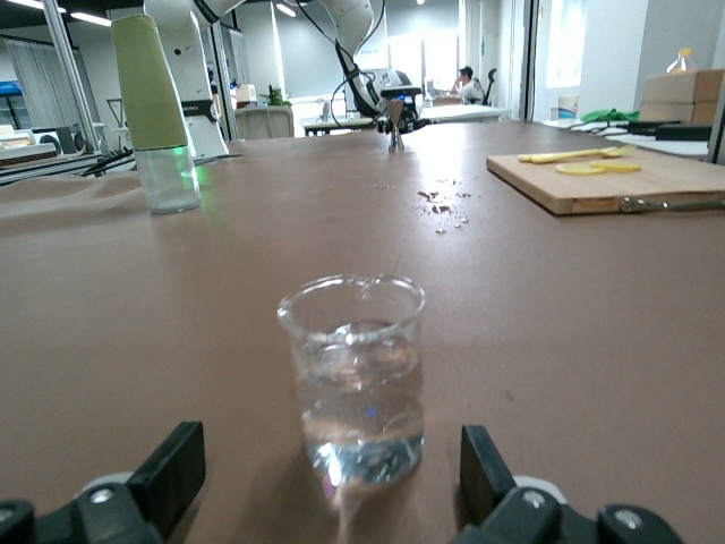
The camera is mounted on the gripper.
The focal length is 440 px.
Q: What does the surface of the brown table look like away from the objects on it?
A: It is a plain, smooth brown with a slight sheen.
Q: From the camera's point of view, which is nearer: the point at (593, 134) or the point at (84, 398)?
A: The point at (84, 398).
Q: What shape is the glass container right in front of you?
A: It is a cylinder with an open, round top.
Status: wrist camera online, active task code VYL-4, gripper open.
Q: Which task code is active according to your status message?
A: VYL-4
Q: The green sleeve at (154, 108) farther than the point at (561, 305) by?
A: About 0.272 meters.
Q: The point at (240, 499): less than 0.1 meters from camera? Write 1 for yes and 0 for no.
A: 0
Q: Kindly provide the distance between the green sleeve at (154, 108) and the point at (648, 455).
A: About 0.584 meters.
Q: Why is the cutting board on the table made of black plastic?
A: It isn't; it looks like light wood.
